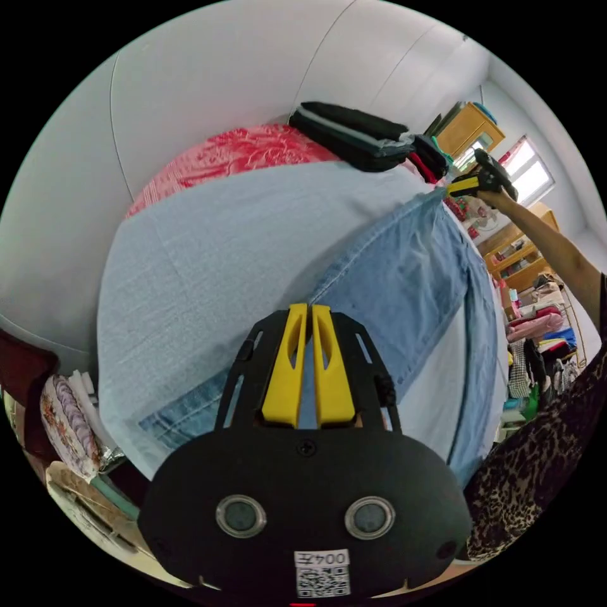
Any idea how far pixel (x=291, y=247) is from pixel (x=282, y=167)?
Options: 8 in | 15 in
8 in
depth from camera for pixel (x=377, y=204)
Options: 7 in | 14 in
14 in
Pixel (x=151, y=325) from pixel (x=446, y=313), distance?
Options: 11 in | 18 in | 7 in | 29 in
18 in
